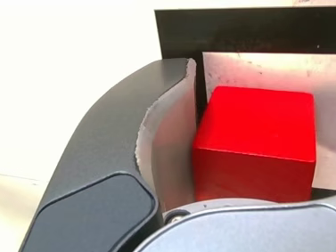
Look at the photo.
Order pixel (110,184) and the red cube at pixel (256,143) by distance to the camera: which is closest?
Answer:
pixel (110,184)
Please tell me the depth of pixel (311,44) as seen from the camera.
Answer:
123 mm
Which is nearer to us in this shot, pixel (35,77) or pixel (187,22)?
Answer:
pixel (187,22)
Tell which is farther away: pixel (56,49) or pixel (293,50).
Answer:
pixel (56,49)
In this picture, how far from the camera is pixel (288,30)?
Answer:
123 mm
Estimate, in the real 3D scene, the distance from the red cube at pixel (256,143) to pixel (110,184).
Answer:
59 mm
